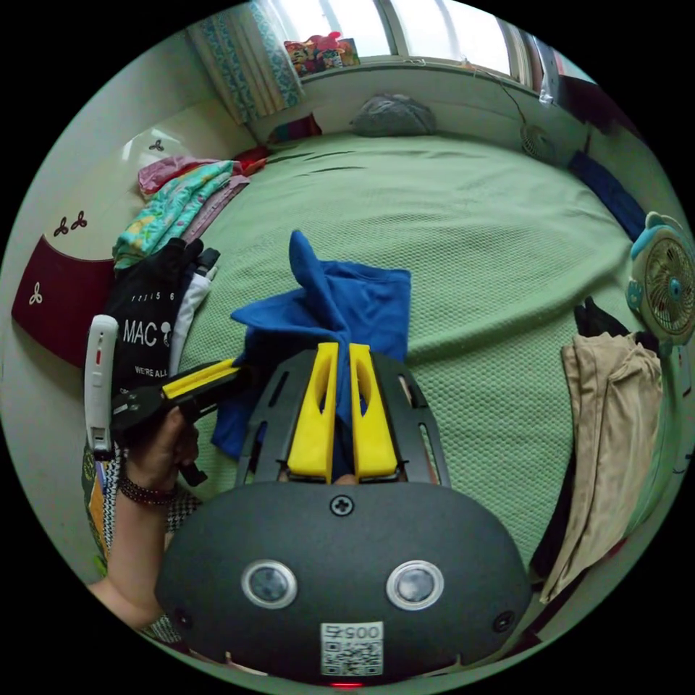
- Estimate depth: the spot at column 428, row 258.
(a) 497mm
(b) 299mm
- (b)
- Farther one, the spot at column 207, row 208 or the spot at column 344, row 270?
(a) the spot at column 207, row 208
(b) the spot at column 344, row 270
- (a)
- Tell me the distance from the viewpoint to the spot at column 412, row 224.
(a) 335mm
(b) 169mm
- (a)
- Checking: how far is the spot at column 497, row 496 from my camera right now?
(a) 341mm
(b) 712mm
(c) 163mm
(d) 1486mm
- (c)
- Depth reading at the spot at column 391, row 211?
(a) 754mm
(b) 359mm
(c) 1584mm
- (b)
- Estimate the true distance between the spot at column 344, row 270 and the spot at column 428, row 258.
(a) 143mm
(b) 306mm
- (a)
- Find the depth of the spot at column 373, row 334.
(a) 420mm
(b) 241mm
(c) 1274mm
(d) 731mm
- (b)
